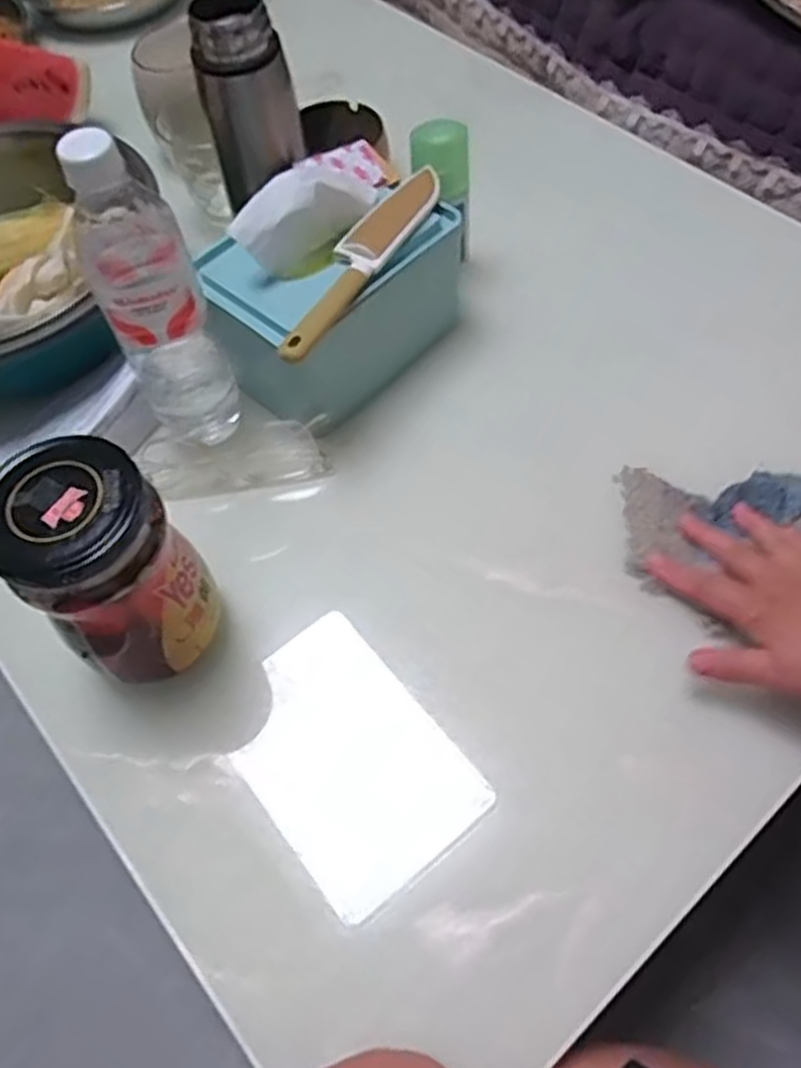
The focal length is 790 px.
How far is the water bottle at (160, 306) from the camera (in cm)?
50.8
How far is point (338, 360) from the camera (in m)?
0.529
